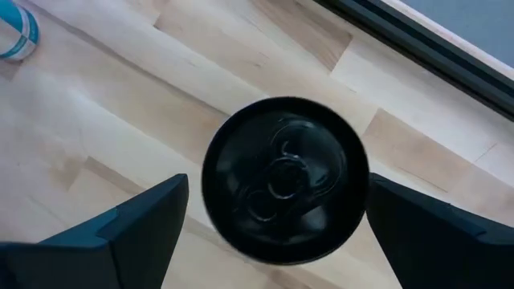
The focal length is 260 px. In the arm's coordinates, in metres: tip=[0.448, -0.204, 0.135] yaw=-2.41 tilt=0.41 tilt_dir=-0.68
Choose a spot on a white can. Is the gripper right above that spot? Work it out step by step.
White can: pixel (18, 24)
Spot straight below the gripper: (279, 188)
Gap right in the image ~ -0.218 m
Gap up in the image ~ 0.124 m
Image right, in the arm's axes = (cos(yaw), sin(yaw)) = (cos(-2.41), sin(-2.41)) = (-0.744, -0.668)
Image up, in the arm's axes = (-sin(yaw), cos(yaw)) = (0.668, -0.744)
Move = gap right * image right + gap up * image up = -0.218 * (-0.744, -0.668) + 0.124 * (0.668, -0.744) = (0.245, 0.053) m
Goal = tip + move = (0.448, -0.204) + (0.245, 0.053) = (0.693, -0.151) m
Distance to move = sqrt(0.245**2 + 0.053**2) = 0.251 m
Lined up (within 0.02 m)? 0.251 >= 0.02, so no
